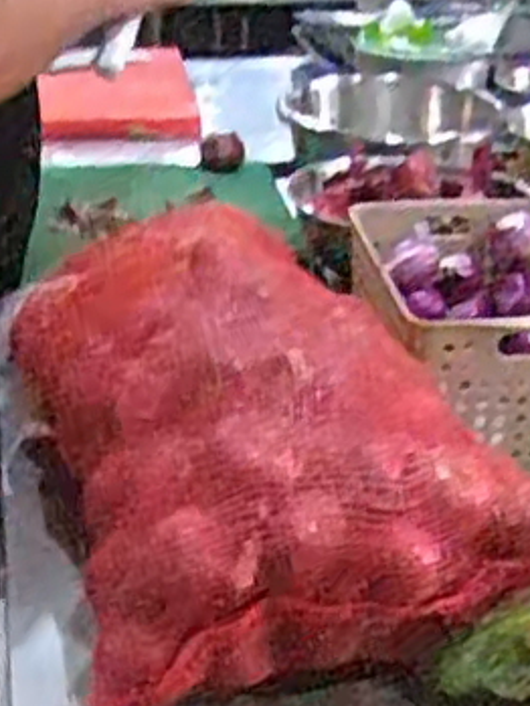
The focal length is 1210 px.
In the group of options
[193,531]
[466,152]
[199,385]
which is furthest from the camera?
[466,152]

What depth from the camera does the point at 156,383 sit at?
771 mm

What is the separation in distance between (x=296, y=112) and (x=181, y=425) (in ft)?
3.38

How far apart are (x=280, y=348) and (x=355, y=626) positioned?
0.17m

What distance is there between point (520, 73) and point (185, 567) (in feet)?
5.09

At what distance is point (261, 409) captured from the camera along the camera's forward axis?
2.269 ft

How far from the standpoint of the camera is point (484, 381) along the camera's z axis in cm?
89.9

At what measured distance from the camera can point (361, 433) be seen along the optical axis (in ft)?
2.26

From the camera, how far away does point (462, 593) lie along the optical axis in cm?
67.8

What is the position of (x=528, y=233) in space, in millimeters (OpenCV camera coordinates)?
(240, -107, 1112)

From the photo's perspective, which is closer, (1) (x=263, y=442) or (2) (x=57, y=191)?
(1) (x=263, y=442)

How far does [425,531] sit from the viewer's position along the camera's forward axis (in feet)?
2.20

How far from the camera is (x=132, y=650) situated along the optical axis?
25.17 inches

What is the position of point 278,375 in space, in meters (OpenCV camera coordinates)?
(0.008, 0.013, 0.711)

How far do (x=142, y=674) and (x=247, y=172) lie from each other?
108.4 centimetres

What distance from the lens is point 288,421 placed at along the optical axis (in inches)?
26.84

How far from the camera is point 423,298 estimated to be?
106.9cm

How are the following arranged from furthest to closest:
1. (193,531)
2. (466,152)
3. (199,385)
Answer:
1. (466,152)
2. (199,385)
3. (193,531)

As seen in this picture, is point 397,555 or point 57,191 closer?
point 397,555

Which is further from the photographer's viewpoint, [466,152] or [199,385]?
[466,152]

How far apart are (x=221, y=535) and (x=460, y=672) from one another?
0.17 metres

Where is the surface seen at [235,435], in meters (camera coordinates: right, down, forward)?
(-0.016, 0.047, 0.678)

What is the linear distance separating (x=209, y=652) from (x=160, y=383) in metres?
0.19
